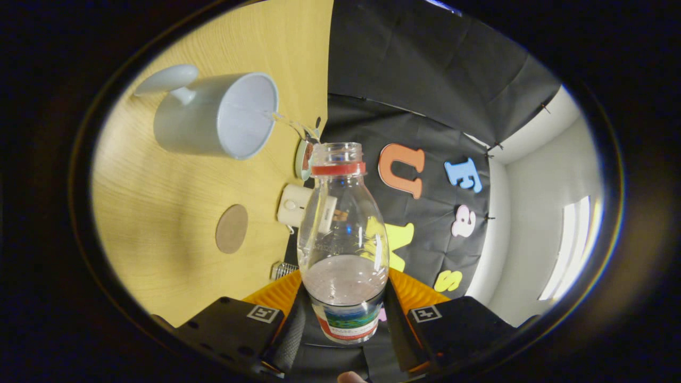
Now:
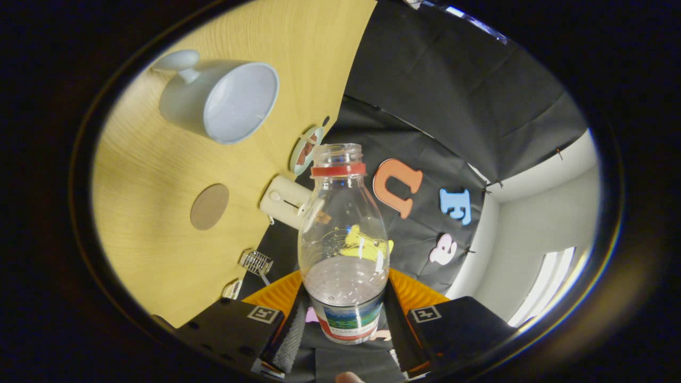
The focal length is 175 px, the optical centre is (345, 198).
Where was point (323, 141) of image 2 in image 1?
[321, 140]
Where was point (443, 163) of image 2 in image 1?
[441, 137]
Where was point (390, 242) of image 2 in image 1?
[409, 227]
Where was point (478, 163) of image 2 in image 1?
[473, 130]
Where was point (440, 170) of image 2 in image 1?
[439, 145]
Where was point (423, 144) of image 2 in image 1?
[416, 123]
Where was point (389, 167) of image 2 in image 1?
[390, 153]
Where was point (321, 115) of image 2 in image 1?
[312, 117]
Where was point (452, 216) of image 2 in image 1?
[463, 186]
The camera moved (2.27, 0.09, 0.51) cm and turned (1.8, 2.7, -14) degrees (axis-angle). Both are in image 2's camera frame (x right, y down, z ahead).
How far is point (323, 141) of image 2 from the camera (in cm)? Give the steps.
Same point in image 1: (321, 140)
Lens distortion: too large to triangulate
Depth by eye: about 84.4 cm
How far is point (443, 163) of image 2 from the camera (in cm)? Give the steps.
Same point in image 1: (441, 137)
Lens distortion: too large to triangulate
Depth by eye: about 104.8 cm
